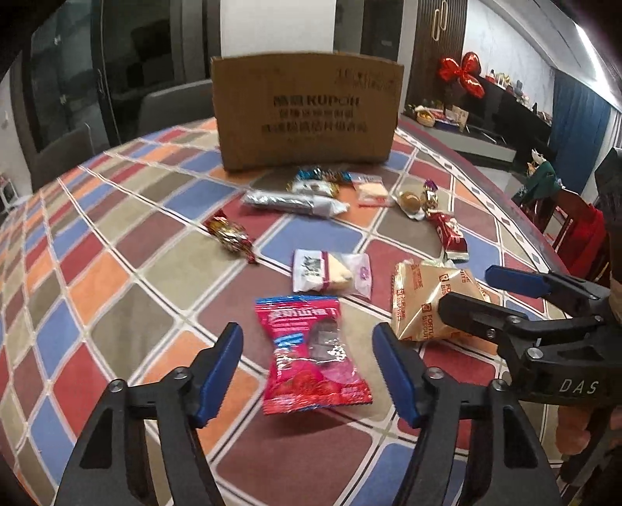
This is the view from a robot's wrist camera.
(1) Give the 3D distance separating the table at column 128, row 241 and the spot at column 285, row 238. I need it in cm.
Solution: 17.0 cm.
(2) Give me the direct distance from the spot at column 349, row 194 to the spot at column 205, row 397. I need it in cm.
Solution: 24.1 cm.
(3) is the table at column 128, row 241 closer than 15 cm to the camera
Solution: No.
